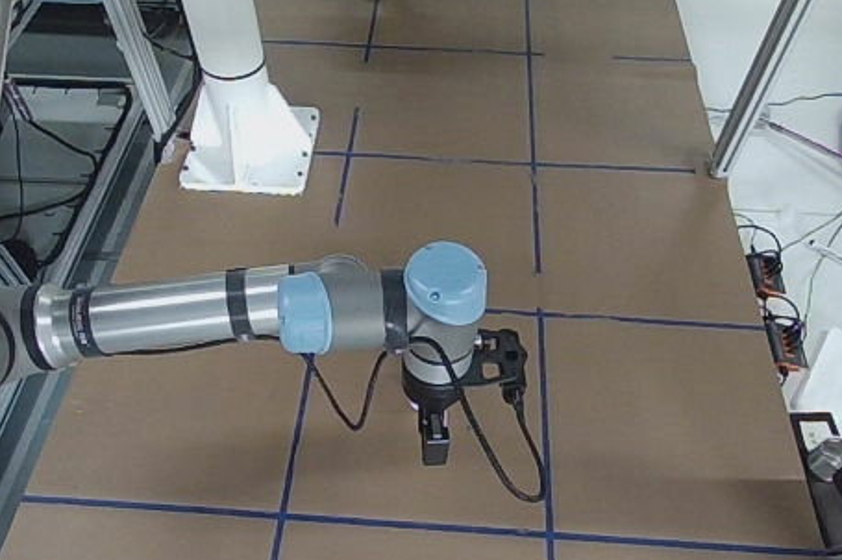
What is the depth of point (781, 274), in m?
1.38
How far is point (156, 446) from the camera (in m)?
1.09
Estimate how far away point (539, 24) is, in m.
1.78
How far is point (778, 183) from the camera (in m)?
1.58
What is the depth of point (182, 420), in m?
1.12
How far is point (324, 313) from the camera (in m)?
0.61
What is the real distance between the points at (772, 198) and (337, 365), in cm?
108.4
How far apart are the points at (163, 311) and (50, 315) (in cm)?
11.5
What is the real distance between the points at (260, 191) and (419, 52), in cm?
59.9
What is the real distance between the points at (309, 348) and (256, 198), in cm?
85.0
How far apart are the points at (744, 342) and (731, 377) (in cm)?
8.5
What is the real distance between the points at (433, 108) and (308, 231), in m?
0.47
